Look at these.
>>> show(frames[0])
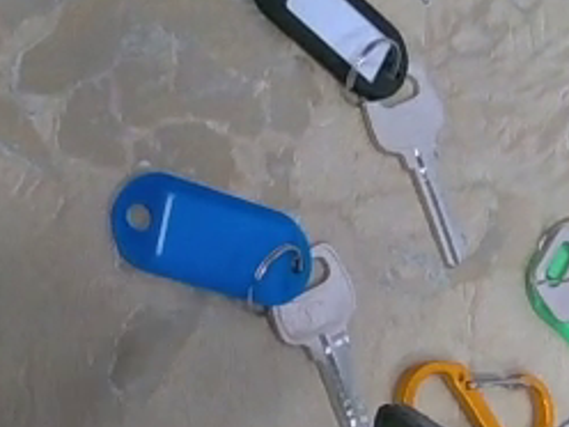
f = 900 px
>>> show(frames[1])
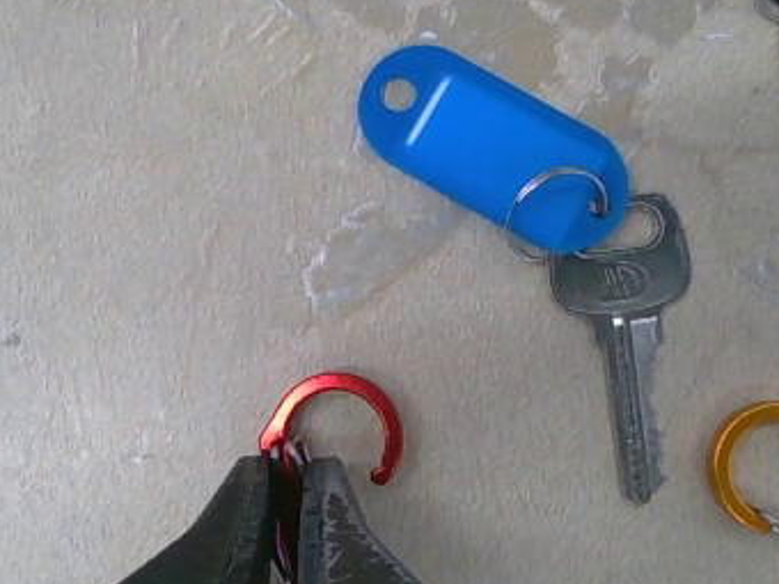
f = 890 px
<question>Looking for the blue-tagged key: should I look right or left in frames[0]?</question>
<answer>left</answer>
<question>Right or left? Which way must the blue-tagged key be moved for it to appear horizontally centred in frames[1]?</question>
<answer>left</answer>
